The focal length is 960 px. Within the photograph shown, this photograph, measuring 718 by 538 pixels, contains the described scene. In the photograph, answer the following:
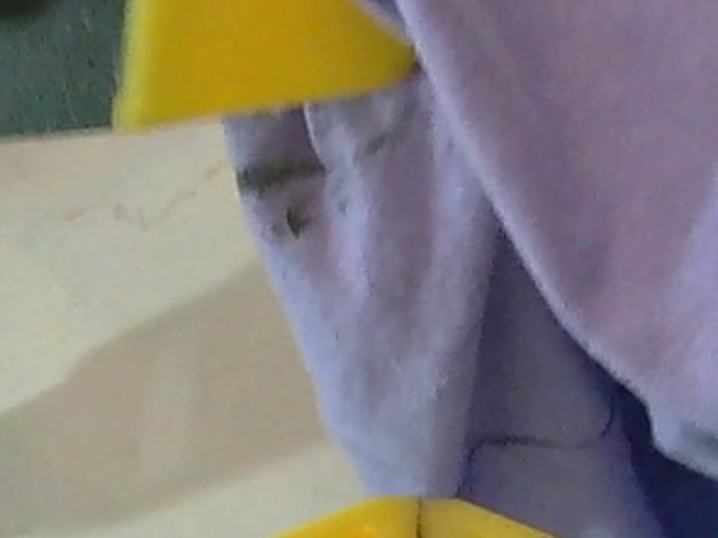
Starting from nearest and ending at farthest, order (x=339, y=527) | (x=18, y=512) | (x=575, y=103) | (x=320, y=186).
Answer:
(x=339, y=527) → (x=575, y=103) → (x=320, y=186) → (x=18, y=512)

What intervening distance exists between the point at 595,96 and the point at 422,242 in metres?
0.037

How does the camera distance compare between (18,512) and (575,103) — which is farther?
(18,512)

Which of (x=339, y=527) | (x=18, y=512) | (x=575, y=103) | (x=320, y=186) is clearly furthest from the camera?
(x=18, y=512)

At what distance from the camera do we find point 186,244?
0.484 m

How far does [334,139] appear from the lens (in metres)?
0.137

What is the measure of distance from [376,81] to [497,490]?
75 mm

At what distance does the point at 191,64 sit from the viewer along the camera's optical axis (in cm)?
11.7

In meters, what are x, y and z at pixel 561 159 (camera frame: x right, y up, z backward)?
(0.025, 0.013, -0.114)

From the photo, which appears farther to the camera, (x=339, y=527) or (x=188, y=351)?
(x=188, y=351)

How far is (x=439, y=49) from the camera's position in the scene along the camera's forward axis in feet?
0.353

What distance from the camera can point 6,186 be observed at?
59.0cm

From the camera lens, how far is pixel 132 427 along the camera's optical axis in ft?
1.406

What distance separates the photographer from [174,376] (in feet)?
1.431

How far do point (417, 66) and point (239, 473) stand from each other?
287 mm

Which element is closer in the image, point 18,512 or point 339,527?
point 339,527

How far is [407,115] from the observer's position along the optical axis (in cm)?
13.3

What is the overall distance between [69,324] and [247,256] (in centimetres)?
10.1

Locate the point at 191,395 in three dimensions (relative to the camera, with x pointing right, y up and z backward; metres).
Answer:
(-0.072, -0.054, -0.425)

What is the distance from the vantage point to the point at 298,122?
0.456 ft

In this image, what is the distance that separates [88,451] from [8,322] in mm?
114

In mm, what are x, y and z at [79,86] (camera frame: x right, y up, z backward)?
(-35, 23, -121)

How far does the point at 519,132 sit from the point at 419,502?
46 mm
